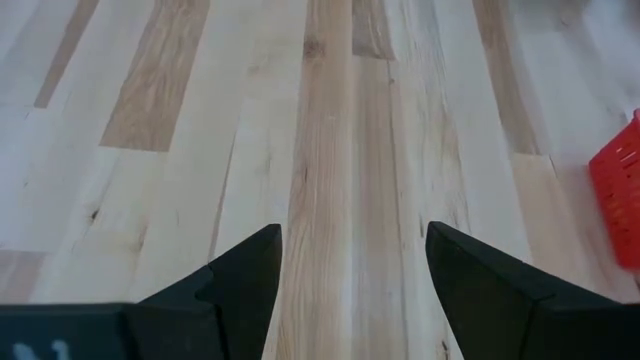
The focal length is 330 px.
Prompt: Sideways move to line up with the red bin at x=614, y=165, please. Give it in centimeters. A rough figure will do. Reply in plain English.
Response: 21 centimeters to the right to line up with the red bin.

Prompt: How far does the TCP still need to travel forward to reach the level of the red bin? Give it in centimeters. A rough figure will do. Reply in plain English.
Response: About 14 centimeters along the axis.

